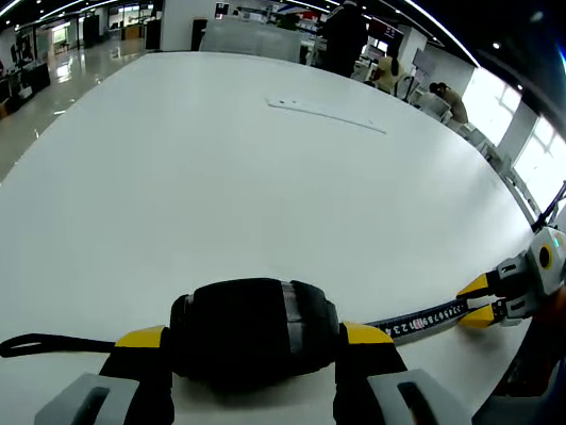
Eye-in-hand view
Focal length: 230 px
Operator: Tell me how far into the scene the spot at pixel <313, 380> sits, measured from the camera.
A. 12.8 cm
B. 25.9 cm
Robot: A. 12.8 cm
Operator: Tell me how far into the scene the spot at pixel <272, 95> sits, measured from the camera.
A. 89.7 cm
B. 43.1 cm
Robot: B. 43.1 cm
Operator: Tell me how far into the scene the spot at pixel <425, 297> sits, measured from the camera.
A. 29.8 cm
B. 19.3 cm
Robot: B. 19.3 cm
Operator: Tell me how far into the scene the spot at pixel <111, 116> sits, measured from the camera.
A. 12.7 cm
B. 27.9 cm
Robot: B. 27.9 cm
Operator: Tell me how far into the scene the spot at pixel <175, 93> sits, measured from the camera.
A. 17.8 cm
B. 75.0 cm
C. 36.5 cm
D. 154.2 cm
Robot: C. 36.5 cm
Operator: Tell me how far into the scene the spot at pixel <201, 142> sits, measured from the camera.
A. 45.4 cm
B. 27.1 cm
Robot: B. 27.1 cm
